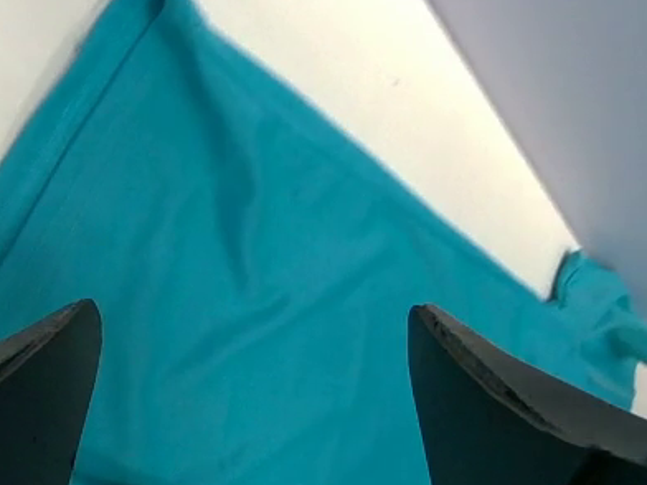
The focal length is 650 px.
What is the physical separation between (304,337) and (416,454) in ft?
0.402

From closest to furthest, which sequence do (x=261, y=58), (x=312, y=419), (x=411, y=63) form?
(x=261, y=58) < (x=312, y=419) < (x=411, y=63)

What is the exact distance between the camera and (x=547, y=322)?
48.4cm

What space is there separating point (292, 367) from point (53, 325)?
21.9cm

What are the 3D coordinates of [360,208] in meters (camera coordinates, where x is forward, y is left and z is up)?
(0.355, -0.020, 0.018)

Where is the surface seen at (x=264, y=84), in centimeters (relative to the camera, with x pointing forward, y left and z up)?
(30.6, 2.8, 7.5)

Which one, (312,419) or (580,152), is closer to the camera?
(312,419)

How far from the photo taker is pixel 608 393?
0.554 metres

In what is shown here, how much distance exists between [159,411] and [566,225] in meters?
0.354

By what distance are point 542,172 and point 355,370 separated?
8.40 inches

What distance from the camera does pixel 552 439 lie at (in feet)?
0.248

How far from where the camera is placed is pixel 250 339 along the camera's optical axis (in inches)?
12.30

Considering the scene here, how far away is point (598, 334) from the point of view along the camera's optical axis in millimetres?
534

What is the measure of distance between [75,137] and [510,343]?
32.7cm

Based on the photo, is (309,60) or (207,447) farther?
(309,60)

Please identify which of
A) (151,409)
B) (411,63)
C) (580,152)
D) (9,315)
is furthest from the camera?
(580,152)

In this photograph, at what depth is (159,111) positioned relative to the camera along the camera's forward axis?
27.4 cm

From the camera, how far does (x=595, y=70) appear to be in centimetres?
37.2

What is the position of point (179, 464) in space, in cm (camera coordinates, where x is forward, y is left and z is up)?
(29.0, 6.6, -10.1)

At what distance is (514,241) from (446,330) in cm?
34.8

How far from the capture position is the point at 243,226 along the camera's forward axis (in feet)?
1.004

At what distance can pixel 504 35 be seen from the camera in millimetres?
385

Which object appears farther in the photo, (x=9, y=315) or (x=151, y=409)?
(x=151, y=409)
